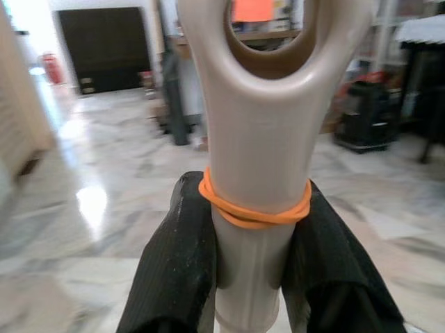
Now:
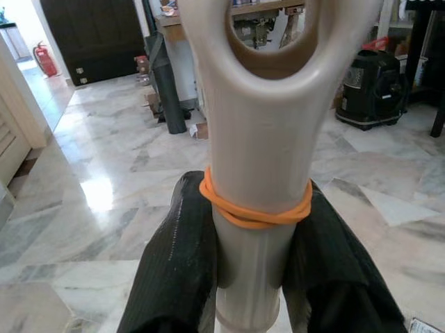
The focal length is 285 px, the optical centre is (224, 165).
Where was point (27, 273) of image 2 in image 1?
[31, 266]
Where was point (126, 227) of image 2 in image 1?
[130, 228]
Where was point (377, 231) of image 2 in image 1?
[370, 244]
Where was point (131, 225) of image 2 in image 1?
[135, 226]
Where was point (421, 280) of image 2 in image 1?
[411, 290]
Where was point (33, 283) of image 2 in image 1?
[37, 275]
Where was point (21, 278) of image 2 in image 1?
[25, 270]
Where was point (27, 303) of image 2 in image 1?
[31, 293]
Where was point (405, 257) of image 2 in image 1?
[396, 269]
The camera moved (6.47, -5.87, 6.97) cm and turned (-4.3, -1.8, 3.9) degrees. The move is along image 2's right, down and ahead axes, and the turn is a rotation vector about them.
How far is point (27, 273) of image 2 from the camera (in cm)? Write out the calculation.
Same point in image 1: (31, 266)
Lens distortion: small
Corrected for the turn = (31, 266) rotated by (4.3, 1.8, -3.9) degrees = (54, 253)
Shift in x = 54 - 27 = 27 px
Pixels from centre = 54 - 224 = -170 px
Depth = (focal length × move right - pixels from centre × move ahead) / shift = (285 × 6.47 - (-170) × 6.97) / 27 = (1843.95 - (-1184.9)) / 27 = 3028.85 / 27 = 112.2 cm
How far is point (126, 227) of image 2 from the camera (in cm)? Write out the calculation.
Same point in image 1: (130, 228)
Lens distortion: small
Corrected for the turn = (130, 228) rotated by (4.3, 1.8, -3.9) degrees = (145, 211)
Shift in x = 145 - 126 = 19 px
Pixels from centre = 145 - 224 = -79 px
Depth = (focal length × move right - pixels from centre × move ahead) / shift = (285 × 6.47 - (-79) × 6.97) / 19 = (1843.95 - (-550.63)) / 19 = 2394.58 / 19 = 126.0 cm
